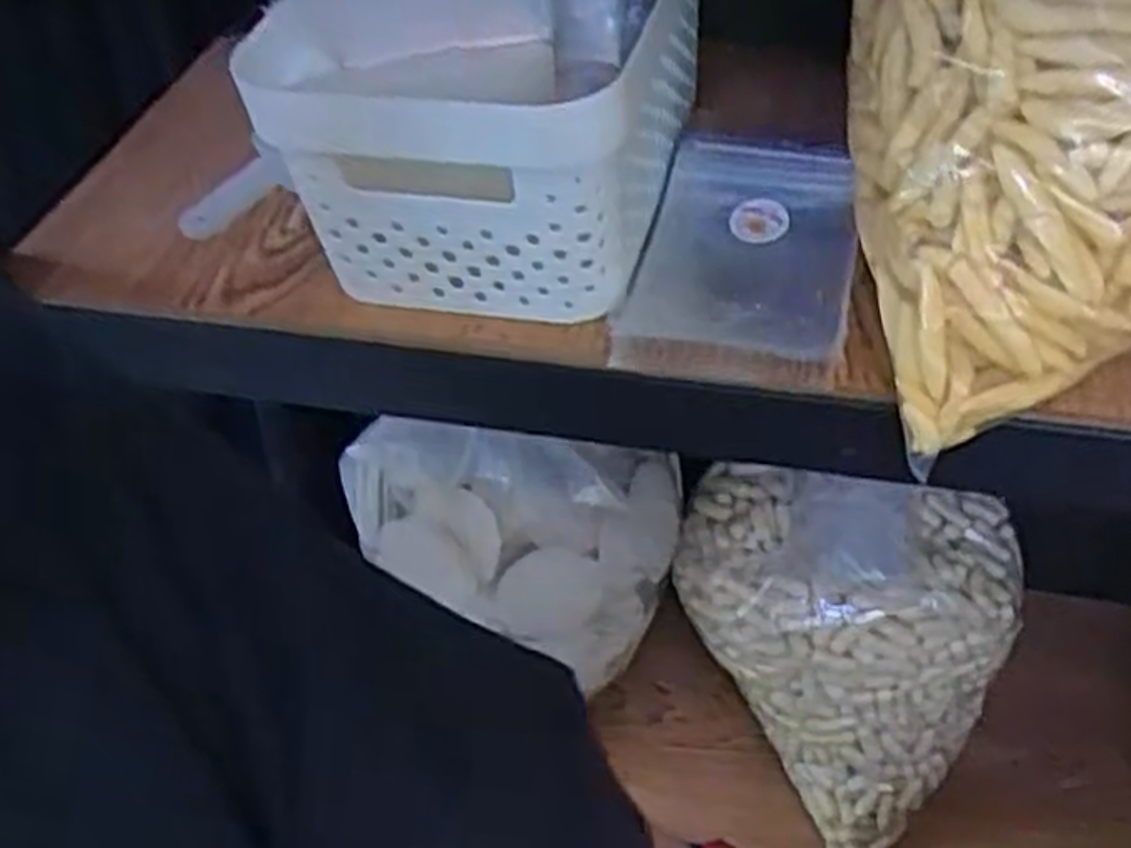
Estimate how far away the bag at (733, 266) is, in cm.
53.6
